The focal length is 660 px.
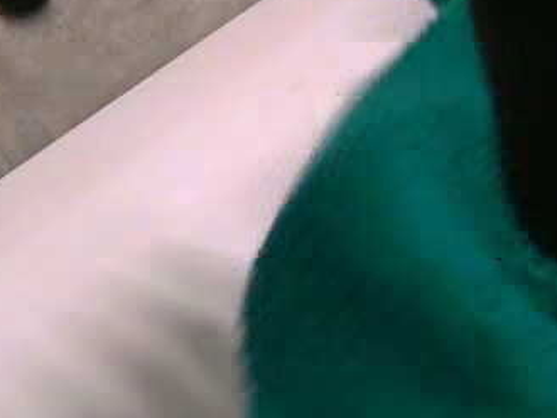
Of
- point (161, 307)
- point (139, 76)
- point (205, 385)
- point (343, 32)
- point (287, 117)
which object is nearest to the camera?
point (205, 385)

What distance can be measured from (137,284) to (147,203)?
0.08 meters

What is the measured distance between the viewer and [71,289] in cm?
31.3

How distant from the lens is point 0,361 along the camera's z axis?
28.2 cm

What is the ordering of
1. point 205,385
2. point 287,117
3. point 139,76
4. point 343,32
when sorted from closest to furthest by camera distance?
1. point 205,385
2. point 287,117
3. point 343,32
4. point 139,76

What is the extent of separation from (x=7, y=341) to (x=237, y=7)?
1.615ft

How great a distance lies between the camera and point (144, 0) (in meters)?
0.62

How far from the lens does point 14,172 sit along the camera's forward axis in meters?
0.55

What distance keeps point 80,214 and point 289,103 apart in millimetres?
143

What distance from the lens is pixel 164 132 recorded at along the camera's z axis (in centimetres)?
45.6

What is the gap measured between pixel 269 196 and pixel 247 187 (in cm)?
2.0

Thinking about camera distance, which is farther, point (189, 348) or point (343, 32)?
point (343, 32)

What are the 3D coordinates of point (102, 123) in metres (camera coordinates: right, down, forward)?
(-0.153, -0.074, 0.559)

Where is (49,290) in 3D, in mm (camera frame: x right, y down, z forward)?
(-114, 41, 322)

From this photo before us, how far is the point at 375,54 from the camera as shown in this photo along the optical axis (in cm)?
40.6

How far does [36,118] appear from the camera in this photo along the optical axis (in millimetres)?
573

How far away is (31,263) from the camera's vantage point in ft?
1.18

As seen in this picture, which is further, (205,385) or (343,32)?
(343,32)

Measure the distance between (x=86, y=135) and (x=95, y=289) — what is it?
0.27 metres

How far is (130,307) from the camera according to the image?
0.28 meters

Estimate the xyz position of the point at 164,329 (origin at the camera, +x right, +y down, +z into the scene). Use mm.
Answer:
(-44, 46, 254)

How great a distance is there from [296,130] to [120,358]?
164mm

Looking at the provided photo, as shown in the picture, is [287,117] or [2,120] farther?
[2,120]
